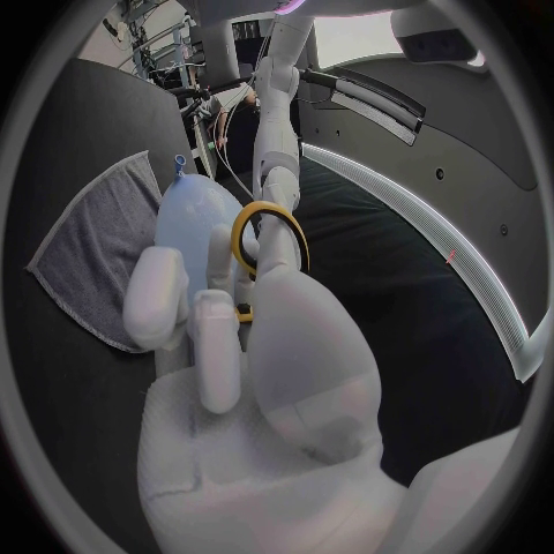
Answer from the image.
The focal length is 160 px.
**Question:** How long would a straight line from the spot at pixel (308, 206) to the spot at pixel (189, 246) be in feet? A rough figure will do.
**Answer:** 5 feet

**Question:** How far off is the spot at pixel (388, 275) from the spot at pixel (349, 163) in feet? A rough figure will do.
**Answer:** 5 feet

**Question:** Is the spot at pixel (388, 275) farther from the camera than the spot at pixel (308, 206)? True or false?
**Answer:** false

**Question:** Of the spot at pixel (189, 246) and the spot at pixel (374, 200), which has the smaller depth?
**Answer:** the spot at pixel (189, 246)

